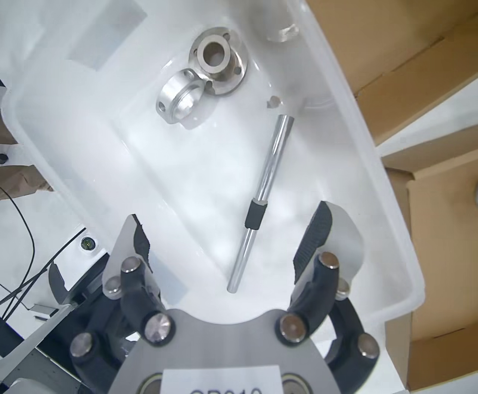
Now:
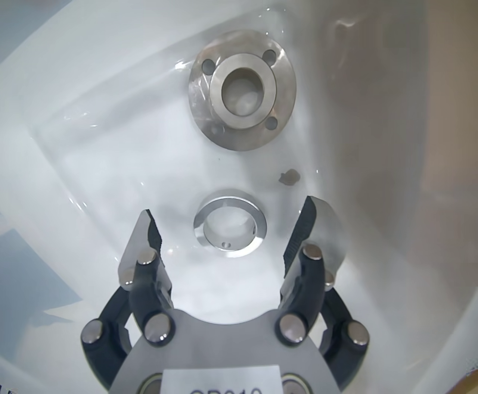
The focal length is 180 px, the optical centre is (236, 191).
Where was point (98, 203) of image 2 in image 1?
[164, 158]
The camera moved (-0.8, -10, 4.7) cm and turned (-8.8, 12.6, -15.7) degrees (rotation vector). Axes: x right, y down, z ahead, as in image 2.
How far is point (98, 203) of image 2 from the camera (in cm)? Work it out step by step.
Same point in image 1: (164, 158)
Lens distortion: small
Without the rotation = (164, 158) rotated by (8.8, -12.6, 15.7) degrees = (126, 95)
Shift in y = 95 - 203 = -108 px
Pixels from centre = 95 - 191 = -96 px
Depth = (focal length * move down - pixels from centre * move ahead) / shift = (180 * (-10) - (-96) * 4.7) / (-108) = (-1800 - (-451.2)) / (-108) = -1348.8 / (-108) = 12.5 cm
